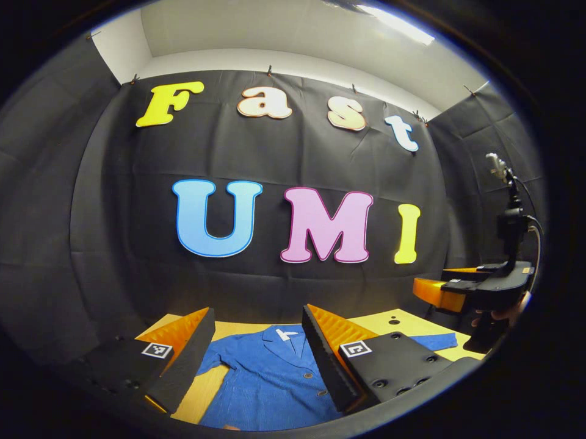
Is the surface at column 396, row 277 set back farther from the camera than the surface at column 166, row 107?
[A] Yes
[B] No
Answer: A
Has the surface at column 182, row 246 got more than 400 mm of space between it and the camera?
[A] Yes
[B] No
Answer: A
Estimate, in the real 3D scene, the distance from the surface at column 185, row 284 to the surface at column 354, row 143.
[A] 3588 mm
[B] 508 mm
[C] 974 mm
[D] 1870 mm
Answer: C
How much distance lies between the surface at column 102, row 136 and the surface at column 396, row 277, point to point?
[A] 7702 mm
[B] 2679 mm
[C] 1580 mm
[D] 4542 mm
Answer: C
Straight-line distance, the surface at column 182, row 246 to the surface at column 193, row 119?
[A] 600 mm
[B] 945 mm
Answer: A
